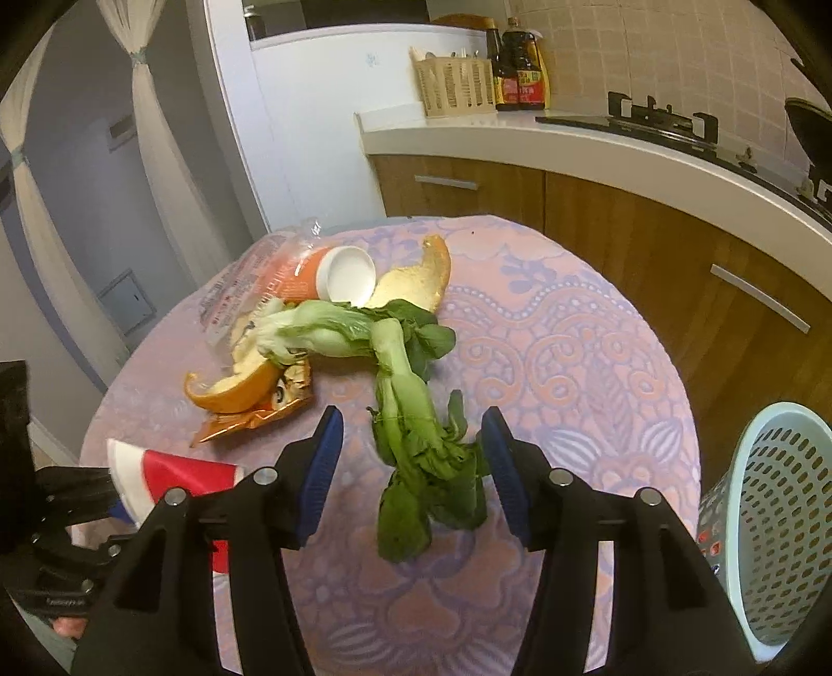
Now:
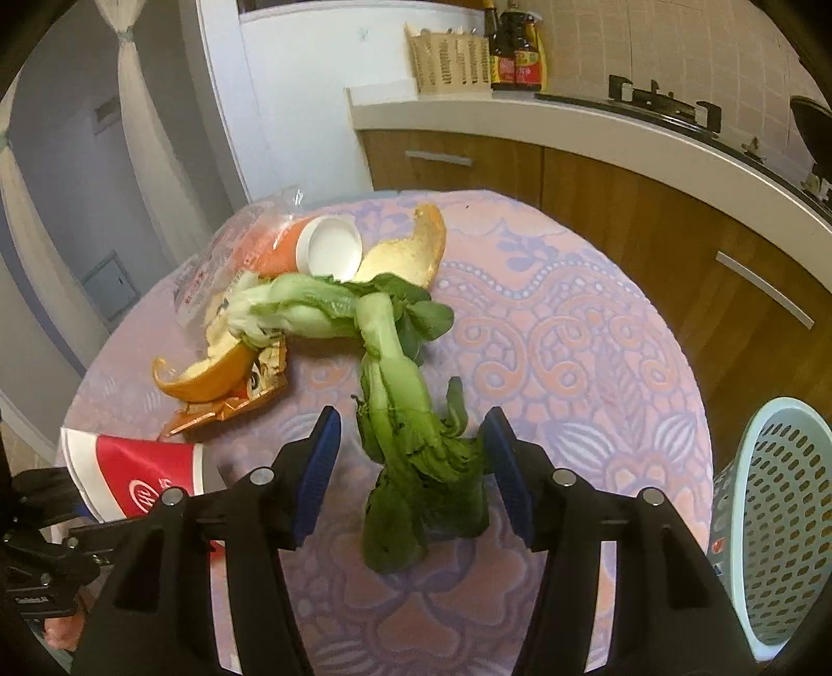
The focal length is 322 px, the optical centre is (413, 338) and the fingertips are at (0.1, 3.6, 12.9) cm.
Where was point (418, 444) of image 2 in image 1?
[422, 446]
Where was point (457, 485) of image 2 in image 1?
[456, 481]
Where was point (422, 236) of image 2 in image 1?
[430, 264]
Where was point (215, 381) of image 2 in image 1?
[244, 394]
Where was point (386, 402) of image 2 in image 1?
[396, 412]
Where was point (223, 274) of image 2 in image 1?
[249, 298]
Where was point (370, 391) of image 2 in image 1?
[383, 403]
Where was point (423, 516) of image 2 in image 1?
[429, 510]
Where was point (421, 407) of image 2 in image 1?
[426, 416]
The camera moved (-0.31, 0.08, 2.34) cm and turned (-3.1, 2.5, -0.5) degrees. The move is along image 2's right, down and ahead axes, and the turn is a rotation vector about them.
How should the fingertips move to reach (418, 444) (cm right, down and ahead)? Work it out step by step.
Same point in image 1: (422, 446)
Lens distortion: too large to triangulate
Estimated depth ≈ 11.8 cm
Right of the camera = (x - centre x) * depth / focal length = (418 - 413) * 11.8 / 322 = 0.2 cm
Down from the camera = (y - centre y) * depth / focal length = (444 - 338) * 11.8 / 322 = 3.9 cm
From the fingertips = (right, down, depth) - fingertips = (0.2, 3.9, 11.8) - (0.1, 3.6, 12.9) = (0.1, 0.3, -1.1) cm
Between the fingers? yes
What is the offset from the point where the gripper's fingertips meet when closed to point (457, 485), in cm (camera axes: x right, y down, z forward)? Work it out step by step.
Same point in image 1: (456, 481)
Lens distortion: small
Corrected for the turn = (456, 481) rotated by (3.1, -2.5, 0.5) degrees = (440, 460)
Shift in y = 460 - 485 = -25 px
Pixels from centre = 460 - 338 = 122 px
Depth = (focal length * move down - pixels from centre * move ahead) / shift = (322 * 0.08 - 122 * 2.34) / (-25) = (25.76 - 285.48) / (-25) = -259.72 / (-25) = 10.4 cm
Right of the camera ≈ 1.5 cm
Down from the camera ≈ 5.2 cm
From the fingertips = (right, down, depth) - fingertips = (1.5, 5.2, 10.4) - (0.1, 3.6, 12.9) = (1.4, 1.6, -2.5) cm
Between the fingers? maybe
